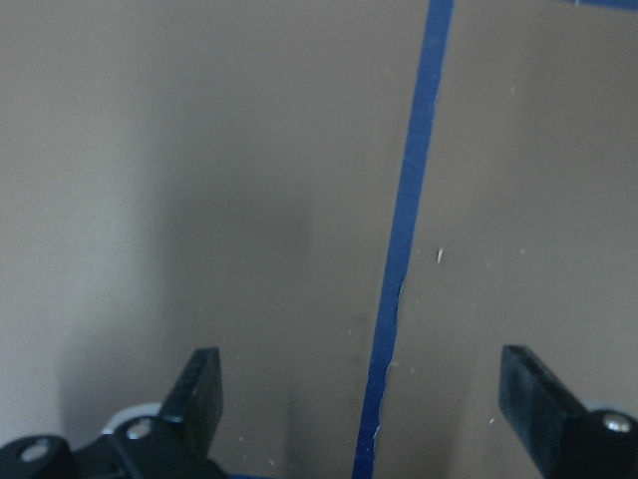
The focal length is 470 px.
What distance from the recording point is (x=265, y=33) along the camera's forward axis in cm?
18.6

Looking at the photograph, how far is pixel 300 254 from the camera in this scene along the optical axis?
0.20m

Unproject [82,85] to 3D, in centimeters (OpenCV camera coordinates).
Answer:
(-10.0, -6.3, 19.0)

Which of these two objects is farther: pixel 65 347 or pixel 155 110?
pixel 65 347

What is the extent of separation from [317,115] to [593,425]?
0.14 metres

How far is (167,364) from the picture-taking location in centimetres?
21.4

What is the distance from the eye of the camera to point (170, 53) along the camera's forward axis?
0.19m

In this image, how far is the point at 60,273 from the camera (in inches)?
8.11

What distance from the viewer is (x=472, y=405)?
0.22 m

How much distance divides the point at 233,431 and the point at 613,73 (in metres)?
0.23

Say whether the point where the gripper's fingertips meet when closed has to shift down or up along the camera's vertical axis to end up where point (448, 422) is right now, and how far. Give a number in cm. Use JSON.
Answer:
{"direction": "down", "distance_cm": 4.8}

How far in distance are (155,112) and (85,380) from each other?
127mm

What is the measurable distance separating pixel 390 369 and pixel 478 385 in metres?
0.04

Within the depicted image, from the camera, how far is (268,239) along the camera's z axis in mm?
202

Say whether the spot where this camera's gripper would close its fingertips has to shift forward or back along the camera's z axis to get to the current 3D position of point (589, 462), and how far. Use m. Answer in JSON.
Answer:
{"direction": "back", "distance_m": 0.079}

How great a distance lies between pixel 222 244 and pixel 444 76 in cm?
11.6

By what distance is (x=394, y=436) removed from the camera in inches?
8.71

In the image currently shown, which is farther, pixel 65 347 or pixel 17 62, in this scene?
pixel 65 347

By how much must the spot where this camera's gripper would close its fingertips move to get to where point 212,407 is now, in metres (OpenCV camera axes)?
(-0.044, 0.010, -0.024)

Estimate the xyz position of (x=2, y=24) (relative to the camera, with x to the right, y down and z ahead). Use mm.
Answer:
(-130, -86, 186)

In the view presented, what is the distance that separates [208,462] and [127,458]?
0.02m

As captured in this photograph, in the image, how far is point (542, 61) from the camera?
0.19 meters

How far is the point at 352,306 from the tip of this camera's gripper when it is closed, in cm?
5.0

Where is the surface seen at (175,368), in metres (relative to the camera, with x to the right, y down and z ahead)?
(-0.070, 0.060, 0.215)
